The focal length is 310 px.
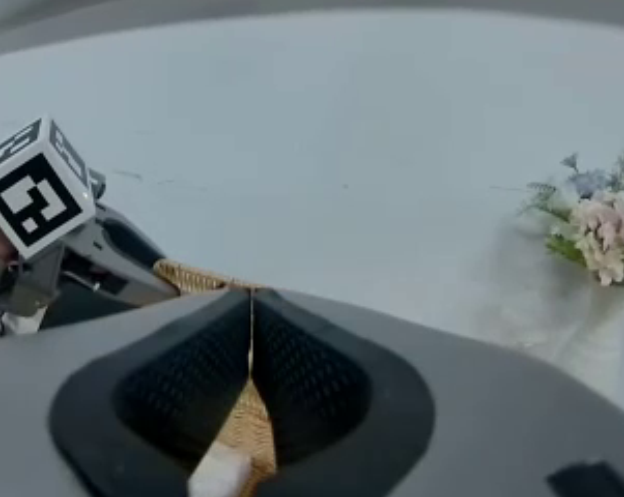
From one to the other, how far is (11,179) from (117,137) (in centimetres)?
55.4

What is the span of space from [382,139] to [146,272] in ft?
1.273

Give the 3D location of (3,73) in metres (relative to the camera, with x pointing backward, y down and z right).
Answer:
(-0.687, -0.559, -1.139)

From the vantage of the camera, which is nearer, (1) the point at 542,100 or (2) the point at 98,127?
(1) the point at 542,100

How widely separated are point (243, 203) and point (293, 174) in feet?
0.357

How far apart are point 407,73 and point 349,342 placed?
1.577 feet

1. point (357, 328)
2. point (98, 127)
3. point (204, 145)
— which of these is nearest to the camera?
point (357, 328)

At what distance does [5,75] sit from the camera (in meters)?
0.684

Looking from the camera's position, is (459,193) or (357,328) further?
(459,193)

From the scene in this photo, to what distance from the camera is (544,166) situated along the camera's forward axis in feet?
1.412

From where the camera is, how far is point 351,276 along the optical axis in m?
0.540

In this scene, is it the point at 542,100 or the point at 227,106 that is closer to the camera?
the point at 542,100

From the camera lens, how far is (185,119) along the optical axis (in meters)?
0.545

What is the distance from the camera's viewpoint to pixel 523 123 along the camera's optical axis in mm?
421

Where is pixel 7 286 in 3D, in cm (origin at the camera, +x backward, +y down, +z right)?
(-20.5, 5.4, -25.4)

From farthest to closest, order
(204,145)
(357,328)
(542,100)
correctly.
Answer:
1. (204,145)
2. (542,100)
3. (357,328)

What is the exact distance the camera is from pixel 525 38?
0.382 m

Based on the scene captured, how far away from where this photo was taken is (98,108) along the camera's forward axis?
1.954ft

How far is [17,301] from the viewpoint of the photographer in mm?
208

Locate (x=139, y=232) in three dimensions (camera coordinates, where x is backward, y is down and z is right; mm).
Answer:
(-304, -8, -179)

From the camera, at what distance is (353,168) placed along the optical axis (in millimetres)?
497

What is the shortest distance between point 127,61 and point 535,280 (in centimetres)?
91.7

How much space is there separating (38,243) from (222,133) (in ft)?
1.380
